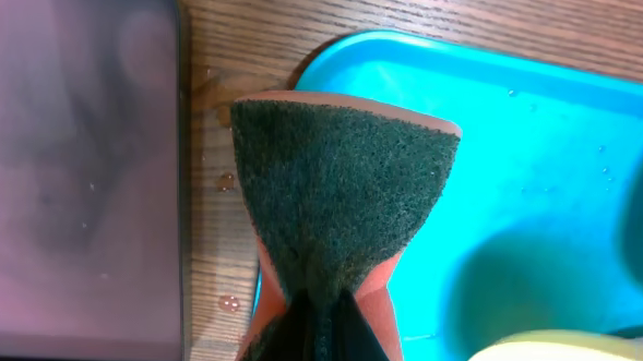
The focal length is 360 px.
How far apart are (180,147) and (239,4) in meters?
0.084

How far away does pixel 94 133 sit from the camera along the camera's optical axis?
0.203 m

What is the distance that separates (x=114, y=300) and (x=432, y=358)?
238mm

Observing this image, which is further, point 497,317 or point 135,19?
point 497,317

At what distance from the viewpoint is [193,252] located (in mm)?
235

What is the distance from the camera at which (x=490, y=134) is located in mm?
213

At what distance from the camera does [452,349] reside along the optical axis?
0.270 meters

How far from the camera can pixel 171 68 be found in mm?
194

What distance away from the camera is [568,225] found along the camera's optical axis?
0.775ft

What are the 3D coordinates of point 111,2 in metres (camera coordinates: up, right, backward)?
(0.092, -0.108, -0.181)

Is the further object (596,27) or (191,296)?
(191,296)

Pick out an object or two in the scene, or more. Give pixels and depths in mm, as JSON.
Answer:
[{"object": "wooden table", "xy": [228, 183], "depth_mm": 220}, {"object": "sponge", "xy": [337, 181], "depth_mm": 85}]

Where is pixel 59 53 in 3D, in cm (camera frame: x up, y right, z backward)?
(6.8, -14.0, -18.8)

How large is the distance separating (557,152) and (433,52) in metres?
0.106

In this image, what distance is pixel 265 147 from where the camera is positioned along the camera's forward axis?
0.089 metres

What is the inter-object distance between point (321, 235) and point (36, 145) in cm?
20.6

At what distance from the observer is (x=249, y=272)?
243 millimetres

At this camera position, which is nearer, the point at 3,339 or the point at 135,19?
the point at 135,19
